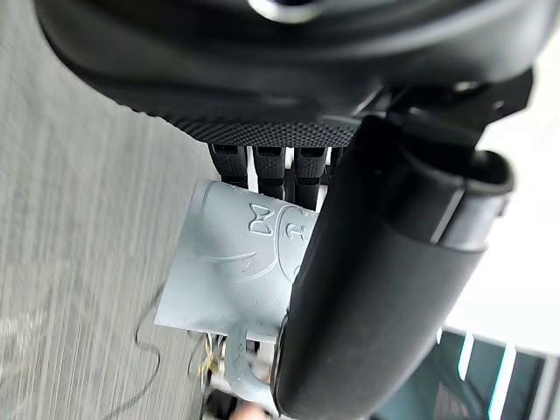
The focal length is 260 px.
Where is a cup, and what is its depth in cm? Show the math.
Pixel: (232, 263)
Edge pixels: (214, 334), (258, 194)
Span in the image = sqrt((258 - 214)^2 + (334 - 194)^2) = 147 px
Physical span ≈ 6.2 cm
Depth = focal length * physical span / span in the image = 260 * 6.2 / 147 = 11.0 cm
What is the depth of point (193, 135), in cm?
9.2
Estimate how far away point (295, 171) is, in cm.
14.4
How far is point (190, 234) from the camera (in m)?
0.11
